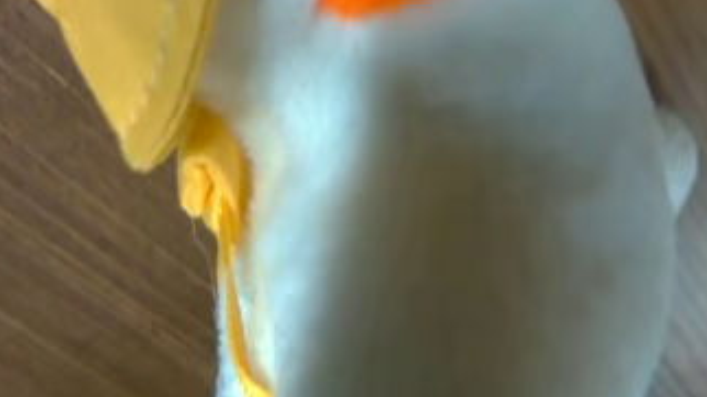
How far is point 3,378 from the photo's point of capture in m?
0.16

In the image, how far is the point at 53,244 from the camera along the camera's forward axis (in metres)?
0.14

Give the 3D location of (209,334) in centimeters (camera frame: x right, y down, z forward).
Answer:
(-2.8, 2.7, 14.6)

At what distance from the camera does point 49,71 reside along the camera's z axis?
0.12 metres

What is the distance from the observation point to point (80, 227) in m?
0.13

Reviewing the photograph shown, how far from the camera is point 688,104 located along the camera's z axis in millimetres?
113

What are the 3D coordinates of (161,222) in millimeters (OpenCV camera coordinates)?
(-34, 4, 132)

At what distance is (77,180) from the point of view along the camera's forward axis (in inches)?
5.09

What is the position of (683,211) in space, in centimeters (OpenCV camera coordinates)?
(6.0, 0.2, 12.3)

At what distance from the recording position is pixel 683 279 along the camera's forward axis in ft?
0.43

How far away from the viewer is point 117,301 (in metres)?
0.14

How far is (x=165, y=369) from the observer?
0.15m
